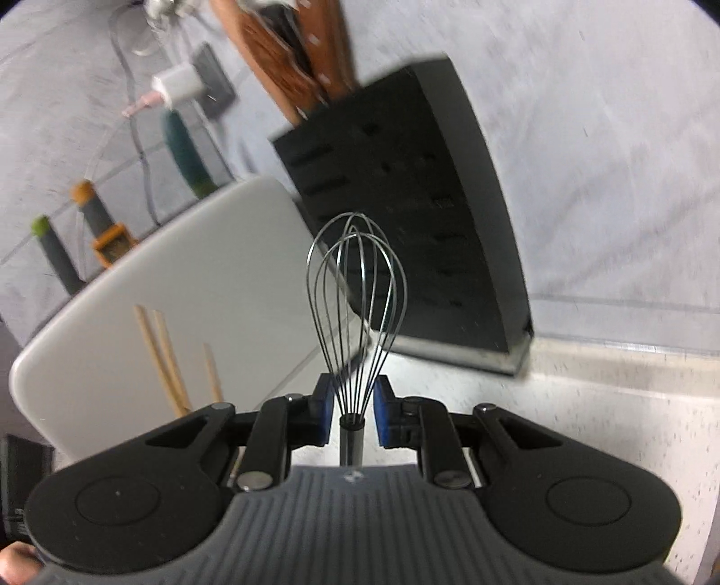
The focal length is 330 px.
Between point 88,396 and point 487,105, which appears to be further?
point 88,396

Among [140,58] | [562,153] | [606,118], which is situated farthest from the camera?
[140,58]

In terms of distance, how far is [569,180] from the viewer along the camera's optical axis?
0.601ft

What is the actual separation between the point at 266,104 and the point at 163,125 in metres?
0.122

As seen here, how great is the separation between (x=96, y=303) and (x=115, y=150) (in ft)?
0.777

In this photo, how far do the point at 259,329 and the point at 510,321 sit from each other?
0.250 meters

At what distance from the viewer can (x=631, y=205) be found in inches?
6.32

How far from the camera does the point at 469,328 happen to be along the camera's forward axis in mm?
264

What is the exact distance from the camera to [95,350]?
233 millimetres

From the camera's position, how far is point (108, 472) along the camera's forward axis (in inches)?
1.98

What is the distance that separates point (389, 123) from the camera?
190mm

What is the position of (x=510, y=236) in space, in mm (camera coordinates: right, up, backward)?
(117, 52, -236)

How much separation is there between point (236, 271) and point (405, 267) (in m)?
0.171

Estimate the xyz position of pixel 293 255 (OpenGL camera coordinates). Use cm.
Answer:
(-7.0, 5.6, -37.2)

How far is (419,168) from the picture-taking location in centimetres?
20.0

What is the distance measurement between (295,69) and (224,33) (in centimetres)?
16.5

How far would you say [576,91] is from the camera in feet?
0.463

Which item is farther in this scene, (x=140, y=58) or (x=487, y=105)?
(x=140, y=58)

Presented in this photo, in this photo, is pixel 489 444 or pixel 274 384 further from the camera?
pixel 274 384

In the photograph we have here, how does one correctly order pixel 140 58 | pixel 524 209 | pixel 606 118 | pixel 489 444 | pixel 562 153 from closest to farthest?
pixel 489 444, pixel 606 118, pixel 562 153, pixel 524 209, pixel 140 58

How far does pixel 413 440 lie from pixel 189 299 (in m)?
0.273

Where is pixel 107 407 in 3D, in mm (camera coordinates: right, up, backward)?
(-231, -94, -243)

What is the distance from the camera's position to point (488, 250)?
213 millimetres
